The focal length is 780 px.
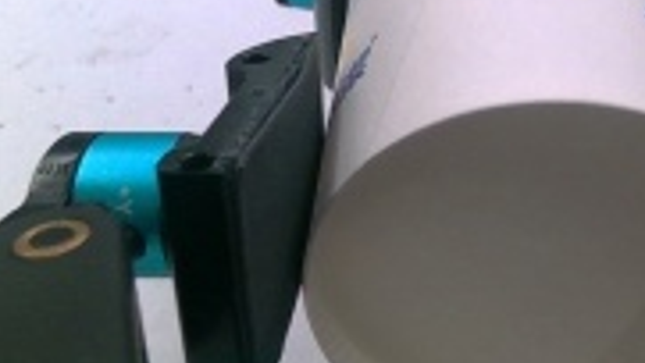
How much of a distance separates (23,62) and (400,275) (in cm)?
30.9

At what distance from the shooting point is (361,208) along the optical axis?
0.08 meters

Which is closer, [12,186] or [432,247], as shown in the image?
[432,247]

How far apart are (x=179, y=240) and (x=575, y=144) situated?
0.125 feet

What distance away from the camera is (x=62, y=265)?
0.07 meters

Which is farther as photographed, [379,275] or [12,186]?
[12,186]

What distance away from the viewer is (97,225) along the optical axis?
2.88 inches

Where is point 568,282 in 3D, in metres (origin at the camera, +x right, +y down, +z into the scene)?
(0.026, 0.011, 0.079)

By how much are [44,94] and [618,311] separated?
0.30 meters

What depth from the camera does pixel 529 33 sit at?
0.08 m

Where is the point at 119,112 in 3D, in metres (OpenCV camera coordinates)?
(-0.080, -0.029, 0.332)

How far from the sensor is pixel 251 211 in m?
0.08

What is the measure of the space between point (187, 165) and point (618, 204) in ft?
0.14

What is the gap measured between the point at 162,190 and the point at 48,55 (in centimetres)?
30.8

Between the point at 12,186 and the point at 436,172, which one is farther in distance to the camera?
the point at 12,186

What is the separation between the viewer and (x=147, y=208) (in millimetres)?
81

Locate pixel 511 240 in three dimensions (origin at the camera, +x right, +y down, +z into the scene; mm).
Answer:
(19, 6, 77)

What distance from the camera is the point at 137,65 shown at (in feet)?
1.19

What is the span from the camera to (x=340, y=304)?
3.41 inches

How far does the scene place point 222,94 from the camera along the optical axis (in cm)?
35.5

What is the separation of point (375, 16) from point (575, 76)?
0.04 m
